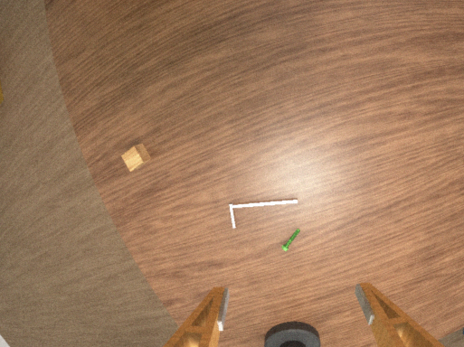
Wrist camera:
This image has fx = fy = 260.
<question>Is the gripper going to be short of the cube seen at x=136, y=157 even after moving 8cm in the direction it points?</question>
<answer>Yes</answer>
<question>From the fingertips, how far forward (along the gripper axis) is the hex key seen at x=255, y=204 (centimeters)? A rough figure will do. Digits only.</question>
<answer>19</answer>
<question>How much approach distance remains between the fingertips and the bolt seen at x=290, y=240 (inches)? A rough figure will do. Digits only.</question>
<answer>8</answer>
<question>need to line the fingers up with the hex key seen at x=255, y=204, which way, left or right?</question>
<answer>left</answer>
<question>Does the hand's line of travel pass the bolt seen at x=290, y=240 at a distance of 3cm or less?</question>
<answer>No</answer>
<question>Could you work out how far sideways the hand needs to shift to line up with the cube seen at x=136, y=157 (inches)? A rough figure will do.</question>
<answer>6 left</answer>
